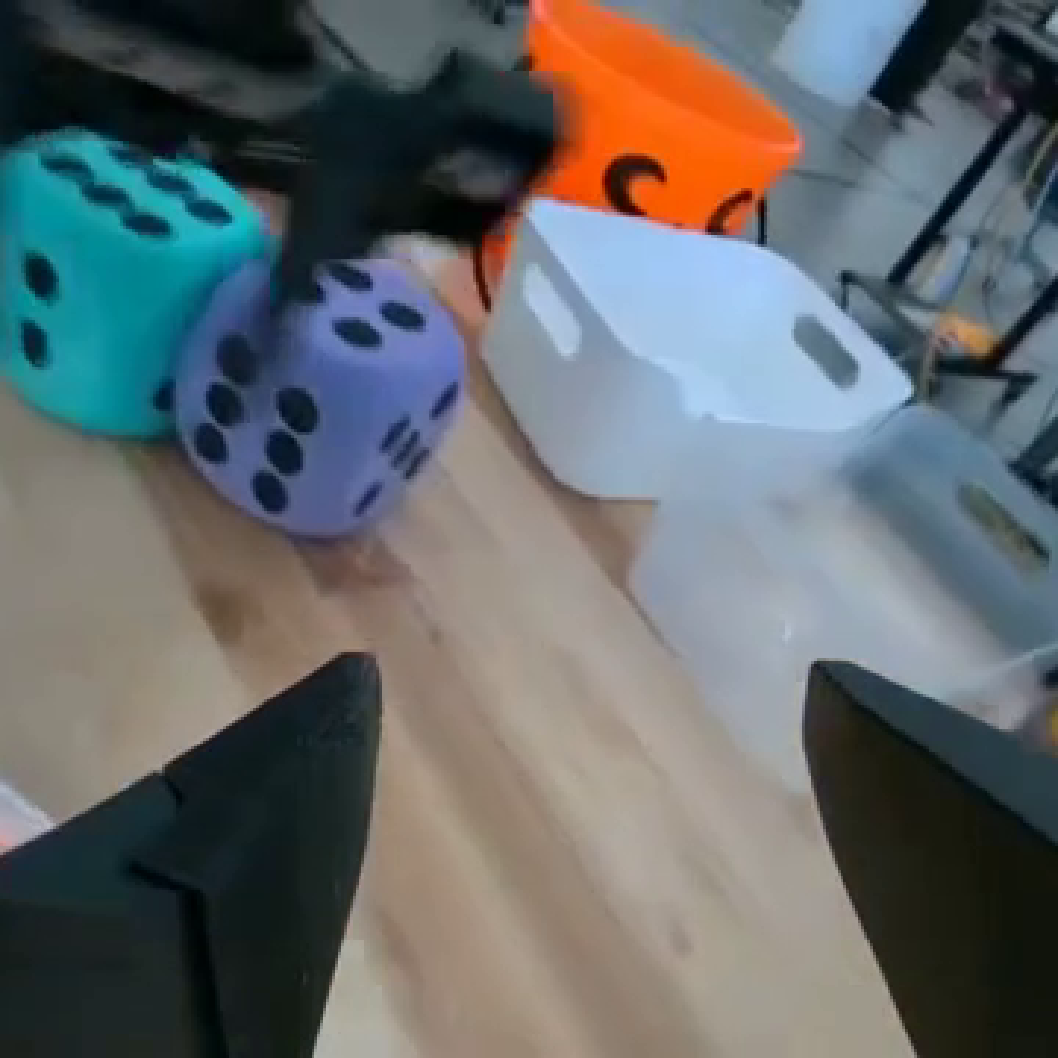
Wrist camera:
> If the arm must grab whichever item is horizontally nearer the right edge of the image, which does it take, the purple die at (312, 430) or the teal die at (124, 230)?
the purple die
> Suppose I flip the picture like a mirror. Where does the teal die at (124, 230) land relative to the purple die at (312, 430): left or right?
right
